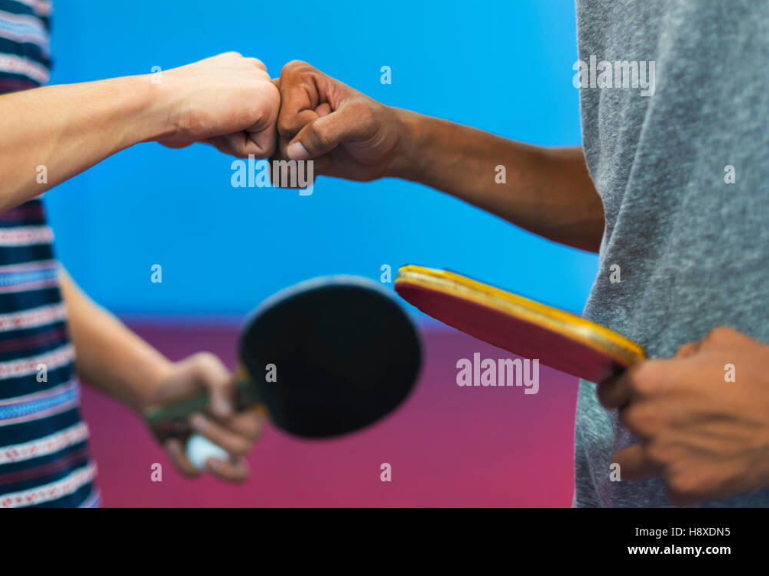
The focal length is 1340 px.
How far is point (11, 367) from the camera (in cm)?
95.2
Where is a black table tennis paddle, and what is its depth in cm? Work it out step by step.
Position in the image: (318, 360)
Opposite edges: (147, 421), (413, 325)
Size in pixels = √((413 − 147)² + (421 − 325)²) = 283 px
Actual size ≈ 24.0 cm
Distance = focal length × actual size ÷ size in pixels = 1340 × 24.0 ÷ 283 = 113.6 cm
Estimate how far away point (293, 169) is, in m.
0.979
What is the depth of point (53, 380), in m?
0.992
